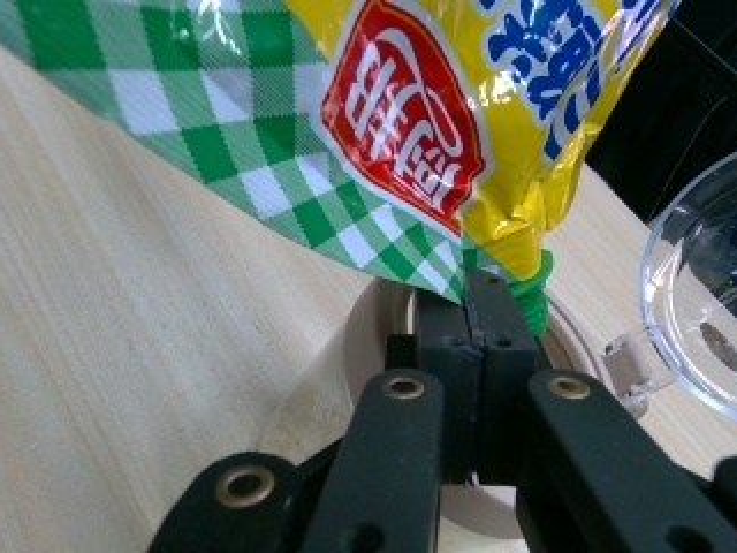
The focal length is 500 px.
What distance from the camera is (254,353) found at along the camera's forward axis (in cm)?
20.4

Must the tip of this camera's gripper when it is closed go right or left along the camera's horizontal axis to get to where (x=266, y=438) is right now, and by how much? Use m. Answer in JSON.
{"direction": "left", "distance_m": 0.053}

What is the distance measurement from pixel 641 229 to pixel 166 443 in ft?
1.578

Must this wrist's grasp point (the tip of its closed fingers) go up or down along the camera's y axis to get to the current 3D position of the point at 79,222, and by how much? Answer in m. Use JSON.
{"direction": "up", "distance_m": 0.028}

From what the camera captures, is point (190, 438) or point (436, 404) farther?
point (190, 438)

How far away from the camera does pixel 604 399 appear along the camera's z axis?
67mm

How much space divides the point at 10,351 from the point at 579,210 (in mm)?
419

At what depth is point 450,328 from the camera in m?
0.086

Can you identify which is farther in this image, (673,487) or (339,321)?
(339,321)

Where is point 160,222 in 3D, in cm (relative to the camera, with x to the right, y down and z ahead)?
(-8.9, -2.3, 22.3)

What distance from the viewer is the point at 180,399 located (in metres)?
0.180

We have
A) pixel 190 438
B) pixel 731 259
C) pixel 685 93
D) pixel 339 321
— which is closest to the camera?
pixel 731 259

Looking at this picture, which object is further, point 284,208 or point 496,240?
point 496,240

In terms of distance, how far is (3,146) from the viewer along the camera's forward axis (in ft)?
0.695

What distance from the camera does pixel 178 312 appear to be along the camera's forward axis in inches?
7.90

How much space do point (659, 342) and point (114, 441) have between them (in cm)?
16.8

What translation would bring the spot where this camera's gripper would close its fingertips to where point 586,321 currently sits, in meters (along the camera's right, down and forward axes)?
(0.131, 0.024, 0.222)

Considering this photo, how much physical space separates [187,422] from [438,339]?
125mm

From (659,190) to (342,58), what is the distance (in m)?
1.956

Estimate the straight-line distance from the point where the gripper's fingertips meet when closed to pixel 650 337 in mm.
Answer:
71

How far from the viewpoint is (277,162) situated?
0.069 m

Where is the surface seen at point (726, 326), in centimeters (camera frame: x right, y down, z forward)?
(10.2, 1.4, 13.4)

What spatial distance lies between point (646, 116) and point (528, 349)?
195.9cm

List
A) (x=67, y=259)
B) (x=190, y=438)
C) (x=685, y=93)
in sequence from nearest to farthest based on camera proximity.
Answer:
(x=190, y=438), (x=67, y=259), (x=685, y=93)

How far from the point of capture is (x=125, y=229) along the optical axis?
0.213m

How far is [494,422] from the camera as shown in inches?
3.13

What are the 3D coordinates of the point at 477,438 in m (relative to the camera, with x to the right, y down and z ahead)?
(0.018, 0.027, 0.081)
